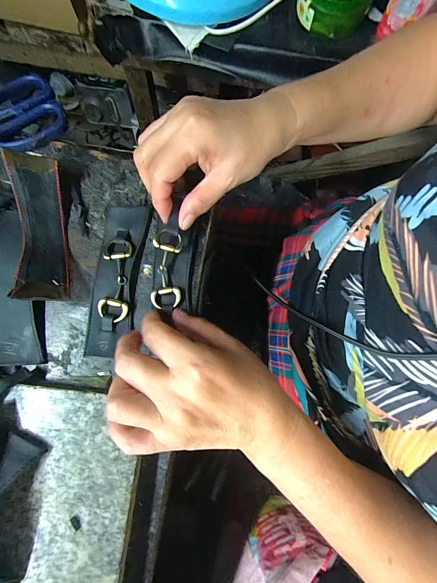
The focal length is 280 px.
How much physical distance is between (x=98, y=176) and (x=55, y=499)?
0.271 meters

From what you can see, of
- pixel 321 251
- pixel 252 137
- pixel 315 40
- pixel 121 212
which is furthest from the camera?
pixel 315 40

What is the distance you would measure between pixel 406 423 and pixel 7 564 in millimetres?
287

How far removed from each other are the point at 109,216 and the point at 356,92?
23.6cm

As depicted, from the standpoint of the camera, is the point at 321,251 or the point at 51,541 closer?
the point at 51,541

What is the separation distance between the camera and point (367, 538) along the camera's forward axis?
0.627 ft

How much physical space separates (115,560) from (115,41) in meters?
0.672

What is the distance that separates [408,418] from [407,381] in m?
0.022

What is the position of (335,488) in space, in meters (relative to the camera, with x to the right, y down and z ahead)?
(0.079, 0.134, 0.191)

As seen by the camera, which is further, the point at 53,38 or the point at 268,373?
the point at 53,38

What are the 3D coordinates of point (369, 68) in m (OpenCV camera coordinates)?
(0.126, -0.186, 0.232)

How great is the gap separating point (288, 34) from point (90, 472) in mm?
603

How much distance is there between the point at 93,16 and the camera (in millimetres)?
438

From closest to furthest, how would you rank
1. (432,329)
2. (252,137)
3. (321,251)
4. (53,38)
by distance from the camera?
(432,329), (252,137), (321,251), (53,38)

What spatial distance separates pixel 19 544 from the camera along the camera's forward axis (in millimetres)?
194

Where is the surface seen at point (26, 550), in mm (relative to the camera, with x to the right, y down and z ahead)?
(-136, 183, 194)

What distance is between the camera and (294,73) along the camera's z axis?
1.434ft

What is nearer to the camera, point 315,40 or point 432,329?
point 432,329

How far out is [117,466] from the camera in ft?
0.675

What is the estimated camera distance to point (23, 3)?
1.916 feet

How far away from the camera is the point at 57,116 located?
0.268 m

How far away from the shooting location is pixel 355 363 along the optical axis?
245mm

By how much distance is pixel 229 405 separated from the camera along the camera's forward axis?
0.183m
